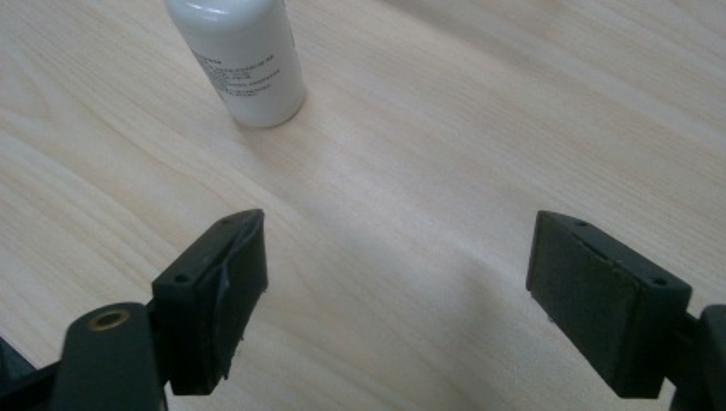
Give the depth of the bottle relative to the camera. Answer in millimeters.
105 mm.
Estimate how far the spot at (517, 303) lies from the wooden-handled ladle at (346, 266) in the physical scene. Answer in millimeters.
Can't see any wooden-handled ladle.
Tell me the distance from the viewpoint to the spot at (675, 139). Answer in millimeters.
134 mm.
